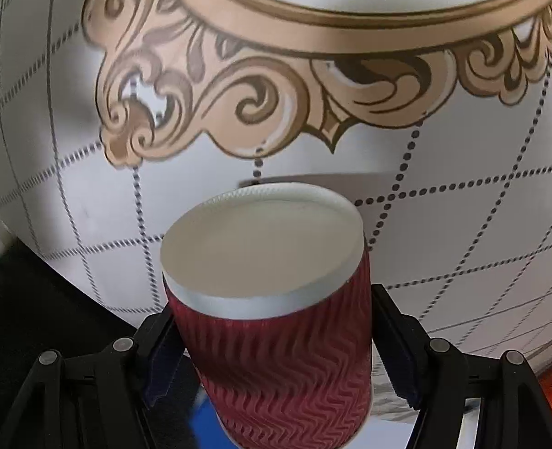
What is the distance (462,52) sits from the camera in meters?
0.073

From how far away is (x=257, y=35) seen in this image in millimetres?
82

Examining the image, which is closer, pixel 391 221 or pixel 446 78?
pixel 446 78

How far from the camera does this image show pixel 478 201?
0.107 m

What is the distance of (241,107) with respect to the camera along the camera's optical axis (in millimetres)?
99

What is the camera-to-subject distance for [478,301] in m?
0.146

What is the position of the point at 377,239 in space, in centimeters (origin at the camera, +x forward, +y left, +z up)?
(12.7, -4.8, -0.7)

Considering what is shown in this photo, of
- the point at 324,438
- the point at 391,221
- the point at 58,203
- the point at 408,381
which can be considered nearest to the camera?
the point at 408,381

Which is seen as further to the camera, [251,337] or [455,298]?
[455,298]

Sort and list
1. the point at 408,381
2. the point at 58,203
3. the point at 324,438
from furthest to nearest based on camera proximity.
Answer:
the point at 58,203 > the point at 324,438 > the point at 408,381

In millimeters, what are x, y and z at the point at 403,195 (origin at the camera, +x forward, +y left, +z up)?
(112, -55, 12)

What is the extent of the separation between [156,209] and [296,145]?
77 mm

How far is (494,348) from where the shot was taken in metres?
0.182

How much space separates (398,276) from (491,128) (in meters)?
0.088

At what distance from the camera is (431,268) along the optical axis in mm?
133

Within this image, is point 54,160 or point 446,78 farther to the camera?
point 54,160

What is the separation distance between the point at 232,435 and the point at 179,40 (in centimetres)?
16.5

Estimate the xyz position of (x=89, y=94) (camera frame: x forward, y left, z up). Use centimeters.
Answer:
(9.9, 8.7, 5.9)

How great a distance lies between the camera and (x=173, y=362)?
0.295 ft

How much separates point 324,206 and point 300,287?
0.038 m

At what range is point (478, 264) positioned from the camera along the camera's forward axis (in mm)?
128

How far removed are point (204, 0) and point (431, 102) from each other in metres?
0.091
